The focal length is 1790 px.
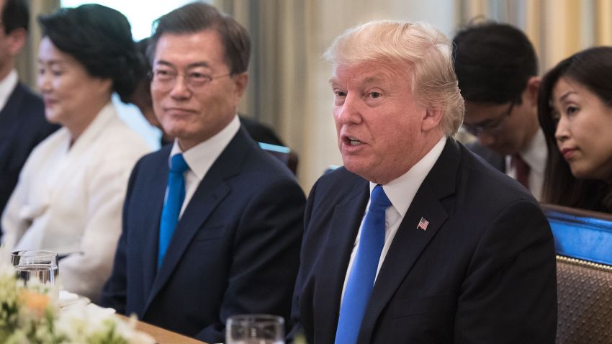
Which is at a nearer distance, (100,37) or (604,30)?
(100,37)

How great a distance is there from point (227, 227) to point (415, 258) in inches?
59.5

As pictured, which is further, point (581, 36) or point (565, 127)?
point (581, 36)

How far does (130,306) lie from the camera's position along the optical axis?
5.77 metres

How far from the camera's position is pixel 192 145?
584 cm

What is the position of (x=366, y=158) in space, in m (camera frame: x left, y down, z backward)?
(-0.14, -0.03, -4.17)

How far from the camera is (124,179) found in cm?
672

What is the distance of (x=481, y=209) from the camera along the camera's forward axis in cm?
391

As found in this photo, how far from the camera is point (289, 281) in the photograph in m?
5.39

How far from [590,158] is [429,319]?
178cm

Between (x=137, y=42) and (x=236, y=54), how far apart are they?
5.66ft

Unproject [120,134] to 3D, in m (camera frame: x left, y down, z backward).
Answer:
(0.73, -0.15, -7.03)

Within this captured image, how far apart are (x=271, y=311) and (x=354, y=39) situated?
4.33 feet

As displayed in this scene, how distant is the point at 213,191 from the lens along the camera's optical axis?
5613mm

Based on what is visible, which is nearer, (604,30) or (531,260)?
(531,260)

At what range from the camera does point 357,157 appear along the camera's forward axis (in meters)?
4.18

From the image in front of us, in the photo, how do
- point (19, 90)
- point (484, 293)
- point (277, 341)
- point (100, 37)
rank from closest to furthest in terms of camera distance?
point (277, 341) < point (484, 293) < point (100, 37) < point (19, 90)

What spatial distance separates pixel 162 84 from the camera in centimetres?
587

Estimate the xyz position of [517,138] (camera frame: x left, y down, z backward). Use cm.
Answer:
(-79, -13, -675)

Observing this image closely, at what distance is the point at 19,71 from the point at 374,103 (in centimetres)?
635

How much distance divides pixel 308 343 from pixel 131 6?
6.16 meters

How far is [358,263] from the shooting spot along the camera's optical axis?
4258 millimetres

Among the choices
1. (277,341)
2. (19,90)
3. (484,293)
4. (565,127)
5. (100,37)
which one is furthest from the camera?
(19,90)
